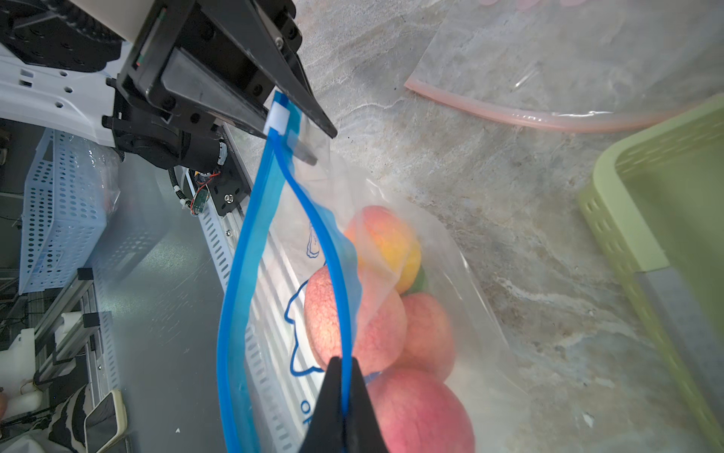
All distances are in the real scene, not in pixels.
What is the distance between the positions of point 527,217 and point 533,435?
0.563ft

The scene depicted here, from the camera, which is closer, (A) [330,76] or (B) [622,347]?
(B) [622,347]

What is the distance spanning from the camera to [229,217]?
0.41 m

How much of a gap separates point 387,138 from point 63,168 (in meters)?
0.68

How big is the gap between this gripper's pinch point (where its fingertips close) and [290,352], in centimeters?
26.5

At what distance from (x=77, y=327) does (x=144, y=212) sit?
11.92 inches

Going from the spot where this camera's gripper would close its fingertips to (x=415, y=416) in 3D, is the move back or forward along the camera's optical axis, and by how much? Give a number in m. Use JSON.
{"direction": "forward", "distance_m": 0.041}

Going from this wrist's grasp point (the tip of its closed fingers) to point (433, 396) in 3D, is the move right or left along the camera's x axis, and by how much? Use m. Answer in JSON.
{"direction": "right", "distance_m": 0.049}

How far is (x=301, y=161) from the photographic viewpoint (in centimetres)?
12.2

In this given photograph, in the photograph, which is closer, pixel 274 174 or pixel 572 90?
pixel 274 174

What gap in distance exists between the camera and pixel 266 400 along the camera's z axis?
33.6 centimetres

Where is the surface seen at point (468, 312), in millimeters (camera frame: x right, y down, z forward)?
(118, 77, 242)

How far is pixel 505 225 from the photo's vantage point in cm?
23.7

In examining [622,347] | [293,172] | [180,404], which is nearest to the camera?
[293,172]

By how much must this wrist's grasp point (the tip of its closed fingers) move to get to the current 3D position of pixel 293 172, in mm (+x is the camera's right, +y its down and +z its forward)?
(-24, -73, 18)

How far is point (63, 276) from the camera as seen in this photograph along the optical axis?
0.59 metres

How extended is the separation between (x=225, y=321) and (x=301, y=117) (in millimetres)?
99

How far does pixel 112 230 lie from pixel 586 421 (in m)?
0.84

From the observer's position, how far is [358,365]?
87mm

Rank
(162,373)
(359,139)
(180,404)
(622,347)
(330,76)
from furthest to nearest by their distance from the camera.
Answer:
1. (162,373)
2. (180,404)
3. (330,76)
4. (359,139)
5. (622,347)

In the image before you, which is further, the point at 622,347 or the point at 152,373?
the point at 152,373

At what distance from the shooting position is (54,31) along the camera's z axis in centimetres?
16.8

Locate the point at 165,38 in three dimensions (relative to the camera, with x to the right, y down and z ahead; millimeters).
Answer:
(-89, -87, 125)

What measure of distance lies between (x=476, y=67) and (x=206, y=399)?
1.782 feet

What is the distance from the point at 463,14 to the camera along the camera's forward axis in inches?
10.87

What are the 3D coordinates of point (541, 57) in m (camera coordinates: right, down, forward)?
(0.184, -0.148, 0.239)

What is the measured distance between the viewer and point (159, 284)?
0.48m
